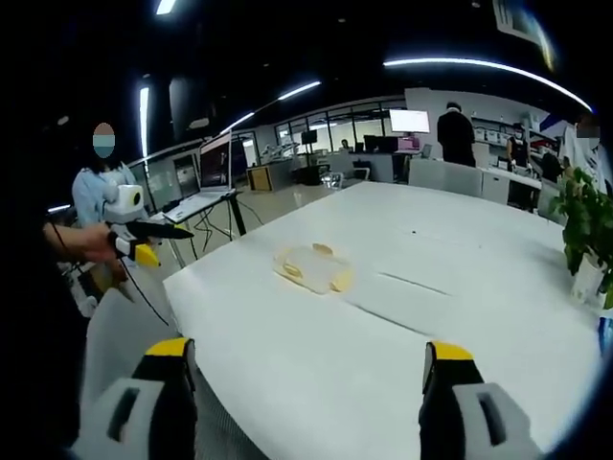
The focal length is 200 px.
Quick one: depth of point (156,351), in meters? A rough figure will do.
Around 0.07 meters

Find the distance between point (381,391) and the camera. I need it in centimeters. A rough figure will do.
Around 19 centimeters

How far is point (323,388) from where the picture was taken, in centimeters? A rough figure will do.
Around 21 centimeters

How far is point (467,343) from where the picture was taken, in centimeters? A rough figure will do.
Around 20 centimeters

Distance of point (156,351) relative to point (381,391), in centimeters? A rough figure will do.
Around 24 centimeters

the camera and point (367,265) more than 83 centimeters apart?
Nope

